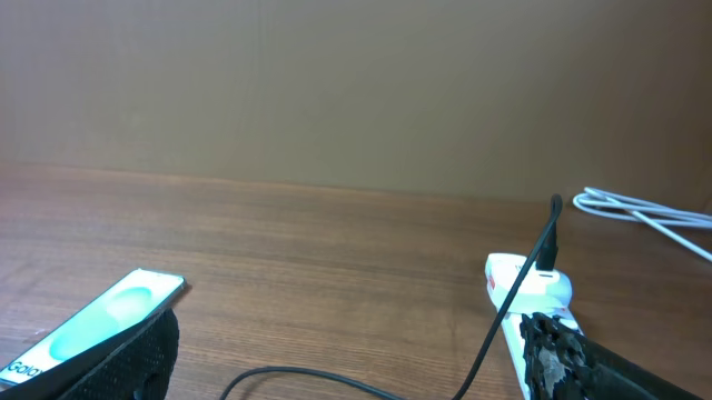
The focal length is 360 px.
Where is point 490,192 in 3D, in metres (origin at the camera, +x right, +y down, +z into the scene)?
(0.237, -0.010, 0.622)

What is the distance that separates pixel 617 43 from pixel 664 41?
5.8cm

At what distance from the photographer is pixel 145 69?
59.5 cm

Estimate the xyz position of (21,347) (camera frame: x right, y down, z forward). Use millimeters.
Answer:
(-286, 128, 309)

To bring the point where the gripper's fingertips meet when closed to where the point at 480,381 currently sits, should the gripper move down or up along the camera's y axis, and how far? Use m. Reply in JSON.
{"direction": "down", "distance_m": 0.115}

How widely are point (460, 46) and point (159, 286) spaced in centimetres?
50.1

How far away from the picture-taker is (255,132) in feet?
2.038

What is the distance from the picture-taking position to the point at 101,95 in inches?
24.53

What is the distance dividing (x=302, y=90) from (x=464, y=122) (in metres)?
0.265

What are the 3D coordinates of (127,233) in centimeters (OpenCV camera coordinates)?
(-30.1, 4.7, 47.9)

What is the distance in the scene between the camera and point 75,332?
0.315 m

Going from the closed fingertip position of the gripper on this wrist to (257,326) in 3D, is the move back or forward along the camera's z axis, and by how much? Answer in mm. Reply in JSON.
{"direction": "forward", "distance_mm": 244}

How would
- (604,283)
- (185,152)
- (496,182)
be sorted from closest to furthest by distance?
(604,283) < (496,182) < (185,152)

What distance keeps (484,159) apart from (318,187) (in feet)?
0.933

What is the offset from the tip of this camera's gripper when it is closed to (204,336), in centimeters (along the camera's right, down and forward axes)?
(-13.5, 9.0, 23.1)

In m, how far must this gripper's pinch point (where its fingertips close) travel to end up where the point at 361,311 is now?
0.279

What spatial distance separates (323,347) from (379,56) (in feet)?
1.381

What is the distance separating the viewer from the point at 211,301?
1.204 feet

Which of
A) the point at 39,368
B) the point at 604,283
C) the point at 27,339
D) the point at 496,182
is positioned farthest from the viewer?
the point at 496,182

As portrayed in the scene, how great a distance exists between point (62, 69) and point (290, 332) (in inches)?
24.55

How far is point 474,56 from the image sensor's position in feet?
1.740

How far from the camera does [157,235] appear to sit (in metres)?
0.479

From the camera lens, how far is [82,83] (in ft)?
2.028

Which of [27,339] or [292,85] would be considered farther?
[292,85]

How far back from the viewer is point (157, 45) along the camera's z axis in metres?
0.575

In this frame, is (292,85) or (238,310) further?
(292,85)

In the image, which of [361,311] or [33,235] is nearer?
[361,311]
